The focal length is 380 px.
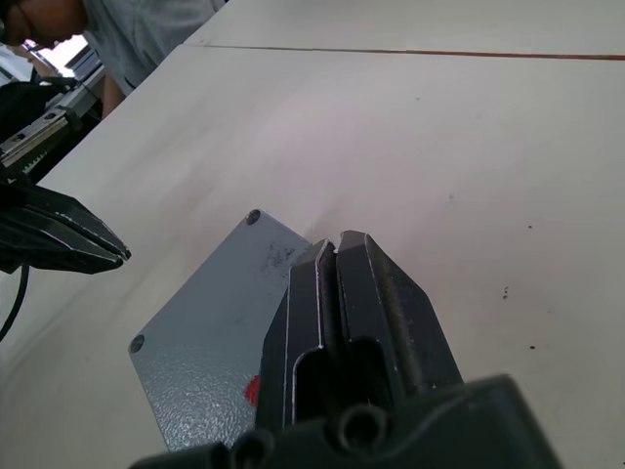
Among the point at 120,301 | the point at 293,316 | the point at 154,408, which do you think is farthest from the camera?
the point at 120,301

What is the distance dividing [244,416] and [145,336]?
60 mm

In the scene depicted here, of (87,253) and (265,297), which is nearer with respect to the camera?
(265,297)

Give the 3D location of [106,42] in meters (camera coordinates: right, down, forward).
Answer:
(-0.492, -0.451, 0.887)

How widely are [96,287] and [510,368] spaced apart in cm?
26.7

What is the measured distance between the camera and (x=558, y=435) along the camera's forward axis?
0.118 m

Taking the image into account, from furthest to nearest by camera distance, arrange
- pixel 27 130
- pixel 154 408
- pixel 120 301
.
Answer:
pixel 120 301, pixel 27 130, pixel 154 408

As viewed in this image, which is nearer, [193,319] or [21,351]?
[193,319]

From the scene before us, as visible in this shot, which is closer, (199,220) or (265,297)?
(265,297)

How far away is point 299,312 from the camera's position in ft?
0.234

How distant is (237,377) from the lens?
10.9cm

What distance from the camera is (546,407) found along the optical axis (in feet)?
0.402

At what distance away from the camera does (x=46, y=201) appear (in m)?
0.170

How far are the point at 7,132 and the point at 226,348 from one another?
15.2 centimetres

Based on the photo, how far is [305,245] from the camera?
5.33 inches

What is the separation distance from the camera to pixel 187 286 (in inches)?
5.67

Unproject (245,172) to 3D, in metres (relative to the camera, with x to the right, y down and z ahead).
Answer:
(-0.049, -0.043, 0.270)

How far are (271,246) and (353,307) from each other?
0.237ft

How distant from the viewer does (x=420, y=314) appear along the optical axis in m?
0.068

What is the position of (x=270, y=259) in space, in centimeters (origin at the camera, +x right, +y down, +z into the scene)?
(-1.5, 0.9, 13.1)

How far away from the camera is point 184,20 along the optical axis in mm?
803

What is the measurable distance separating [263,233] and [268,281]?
25mm
